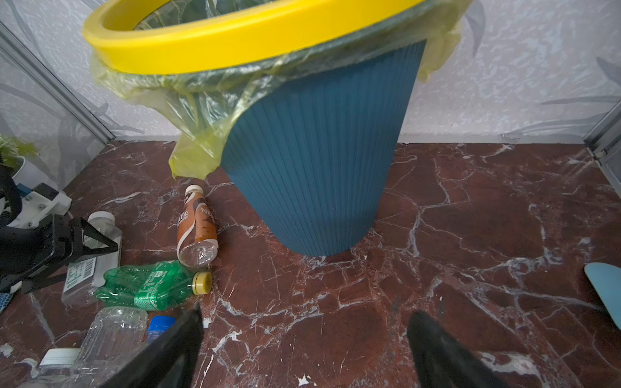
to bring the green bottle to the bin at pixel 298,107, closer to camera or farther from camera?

closer

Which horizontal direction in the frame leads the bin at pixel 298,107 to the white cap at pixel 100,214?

left

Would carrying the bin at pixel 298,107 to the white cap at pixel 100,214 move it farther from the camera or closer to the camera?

farther

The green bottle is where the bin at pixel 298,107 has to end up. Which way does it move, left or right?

left

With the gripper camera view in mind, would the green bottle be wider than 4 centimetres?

yes

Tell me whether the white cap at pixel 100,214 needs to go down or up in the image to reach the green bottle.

down

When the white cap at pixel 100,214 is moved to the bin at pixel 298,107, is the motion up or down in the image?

up

